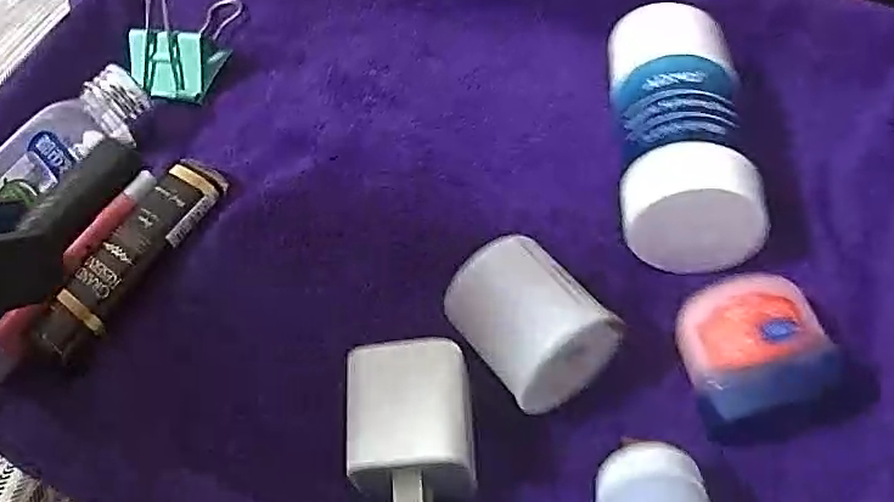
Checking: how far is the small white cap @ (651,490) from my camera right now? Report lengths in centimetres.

Roughly 14 cm.

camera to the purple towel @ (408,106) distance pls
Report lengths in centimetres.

The purple towel @ (408,106) sits about 24 cm away.

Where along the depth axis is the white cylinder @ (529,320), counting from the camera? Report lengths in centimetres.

That's 16 cm.

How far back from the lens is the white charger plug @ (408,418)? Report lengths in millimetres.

About 154 mm.

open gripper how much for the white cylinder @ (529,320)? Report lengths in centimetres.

The white cylinder @ (529,320): about 3 cm.

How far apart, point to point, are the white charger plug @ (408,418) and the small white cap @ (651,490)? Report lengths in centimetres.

5 cm or so.

